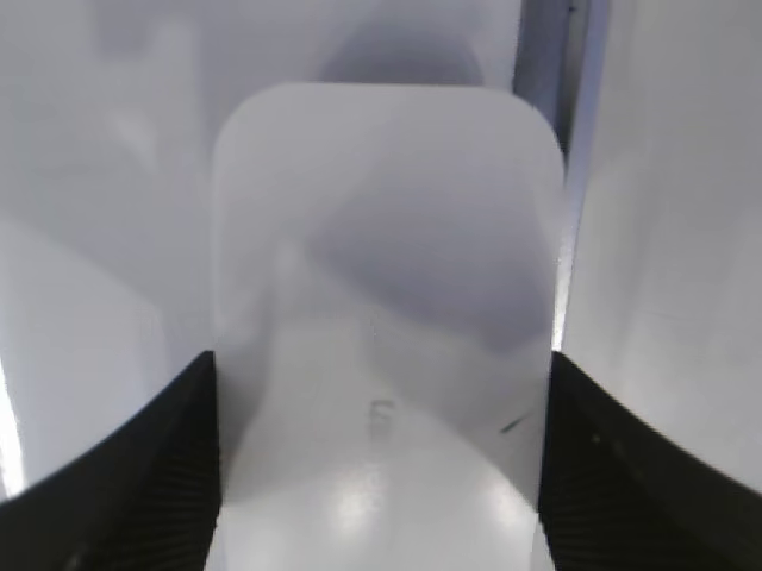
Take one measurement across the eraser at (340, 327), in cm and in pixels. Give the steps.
True size ≈ 6.1 cm
Edge pixels: (216, 327), (550, 327)
Apparent size = 550 - 216 = 334 px
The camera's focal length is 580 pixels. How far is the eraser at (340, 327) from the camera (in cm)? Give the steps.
Distance from the camera = focal length * true size / apparent size = 580 * 6.1 / 334 = 10.6 cm
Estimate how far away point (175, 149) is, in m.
0.13
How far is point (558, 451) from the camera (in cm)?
9.8
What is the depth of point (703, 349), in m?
0.15
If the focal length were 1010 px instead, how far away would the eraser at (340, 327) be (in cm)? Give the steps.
Distance from the camera = focal length * true size / apparent size = 1010 * 6.1 / 334 = 18.4 cm
